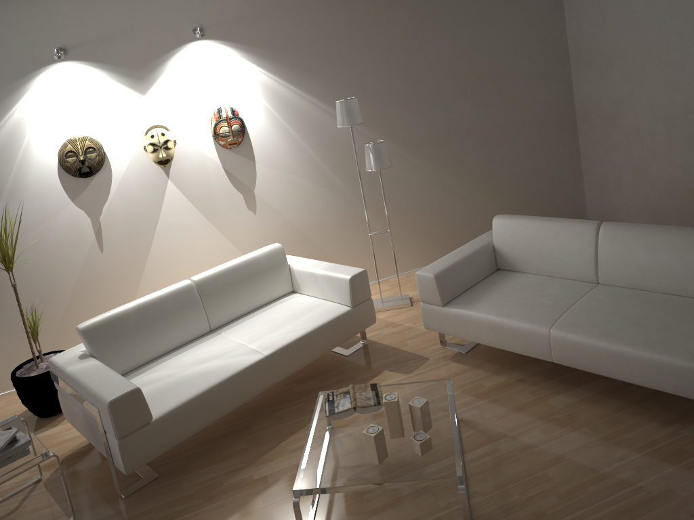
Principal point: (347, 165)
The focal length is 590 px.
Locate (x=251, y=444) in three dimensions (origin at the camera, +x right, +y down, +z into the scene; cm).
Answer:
(-52, 152, 322)

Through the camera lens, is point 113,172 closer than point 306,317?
No

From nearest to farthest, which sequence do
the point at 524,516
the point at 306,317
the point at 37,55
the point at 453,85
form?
the point at 524,516
the point at 306,317
the point at 37,55
the point at 453,85

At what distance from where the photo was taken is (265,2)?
15.4ft

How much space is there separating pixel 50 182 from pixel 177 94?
3.66 ft

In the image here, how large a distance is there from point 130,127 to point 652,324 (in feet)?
12.0

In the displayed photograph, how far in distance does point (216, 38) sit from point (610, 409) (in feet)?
11.8

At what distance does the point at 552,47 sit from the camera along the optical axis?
5565mm

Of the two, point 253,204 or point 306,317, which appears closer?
point 306,317

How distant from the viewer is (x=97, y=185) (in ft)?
14.5

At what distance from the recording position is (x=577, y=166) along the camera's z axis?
5795 millimetres

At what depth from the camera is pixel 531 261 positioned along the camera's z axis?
3.80 m

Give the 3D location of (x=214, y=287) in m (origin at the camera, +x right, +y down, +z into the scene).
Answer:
(-0.87, 0.80, 3.88)

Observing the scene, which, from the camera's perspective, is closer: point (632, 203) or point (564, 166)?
point (632, 203)

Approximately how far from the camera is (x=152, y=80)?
14.7 ft

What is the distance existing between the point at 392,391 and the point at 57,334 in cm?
278

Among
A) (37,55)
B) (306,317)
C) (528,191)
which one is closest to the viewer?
(306,317)

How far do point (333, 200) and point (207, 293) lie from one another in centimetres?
152

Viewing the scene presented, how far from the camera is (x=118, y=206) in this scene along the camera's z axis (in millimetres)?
4490

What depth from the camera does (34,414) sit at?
12.7 ft

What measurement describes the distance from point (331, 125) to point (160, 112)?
1.36m

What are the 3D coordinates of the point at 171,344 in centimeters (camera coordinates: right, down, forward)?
(-107, 110, 363)

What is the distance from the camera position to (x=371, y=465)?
2.51m
